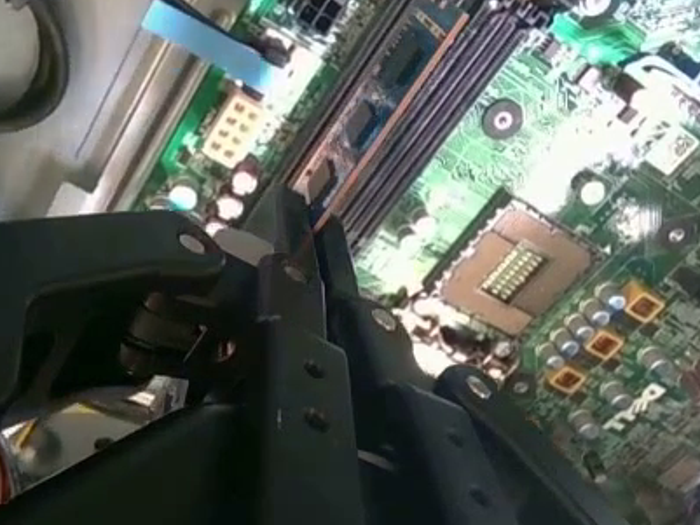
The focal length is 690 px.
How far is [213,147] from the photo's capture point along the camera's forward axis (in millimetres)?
189

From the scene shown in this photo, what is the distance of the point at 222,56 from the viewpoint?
0.164 m

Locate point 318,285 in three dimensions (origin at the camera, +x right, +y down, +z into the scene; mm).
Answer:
(-6, 4, 127)

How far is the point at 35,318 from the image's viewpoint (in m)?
0.082

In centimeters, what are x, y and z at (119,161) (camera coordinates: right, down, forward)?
(-7.2, -3.2, 20.8)

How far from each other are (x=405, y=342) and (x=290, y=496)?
56mm

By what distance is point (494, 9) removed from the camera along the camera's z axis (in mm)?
182

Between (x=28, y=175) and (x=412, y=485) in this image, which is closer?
(x=412, y=485)

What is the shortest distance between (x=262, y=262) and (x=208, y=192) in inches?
3.25

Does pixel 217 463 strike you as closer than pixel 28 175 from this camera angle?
Yes

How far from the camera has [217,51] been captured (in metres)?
0.163

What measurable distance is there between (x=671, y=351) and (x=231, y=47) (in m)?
0.193

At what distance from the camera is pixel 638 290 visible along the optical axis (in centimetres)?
24.0

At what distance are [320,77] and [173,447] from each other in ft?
0.434

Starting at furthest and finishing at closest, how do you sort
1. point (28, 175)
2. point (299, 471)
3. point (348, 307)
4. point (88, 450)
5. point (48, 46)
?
1. point (88, 450)
2. point (28, 175)
3. point (48, 46)
4. point (348, 307)
5. point (299, 471)

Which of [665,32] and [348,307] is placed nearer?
[348,307]

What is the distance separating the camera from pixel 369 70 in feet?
0.613

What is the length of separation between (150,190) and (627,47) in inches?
5.58

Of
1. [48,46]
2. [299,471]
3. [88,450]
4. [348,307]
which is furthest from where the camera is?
[88,450]

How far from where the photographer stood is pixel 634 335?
0.840ft

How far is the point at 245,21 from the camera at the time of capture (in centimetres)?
18.2

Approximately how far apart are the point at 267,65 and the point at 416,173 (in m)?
0.059

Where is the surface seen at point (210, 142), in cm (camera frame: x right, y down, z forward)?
(-3.8, -3.3, 18.7)
